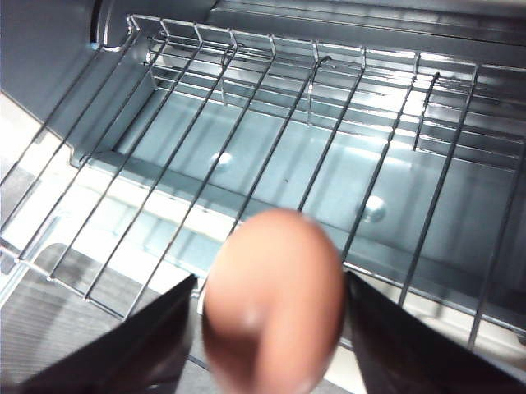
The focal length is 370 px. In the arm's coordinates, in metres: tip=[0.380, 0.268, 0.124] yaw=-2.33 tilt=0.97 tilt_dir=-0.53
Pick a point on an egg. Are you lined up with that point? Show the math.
Egg: at (273, 307)
Going straight down, the gripper lands at: (272, 284)
Offset right in the image: about 0.005 m
Offset up in the image: about -0.011 m
Image right, in the arm's axes = (cos(yaw), sin(yaw)) = (cos(-2.33), sin(-2.33)) = (-0.688, -0.725)
Image up, in the arm's axes = (-sin(yaw), cos(yaw)) = (0.725, -0.688)
Move = offset right * image right + offset up * image up = 0.005 * (-0.688, -0.725) + (-0.011) * (0.725, -0.688) = (-0.011, 0.004) m
New position = tip + move = (0.380, 0.268) + (-0.011, 0.004) = (0.369, 0.272) m
Length of the move = sqrt((-0.011)^2 + 0.004^2) = 0.012 m
Lined up (within 0.02 m)? 0.012 < 0.02, so yes
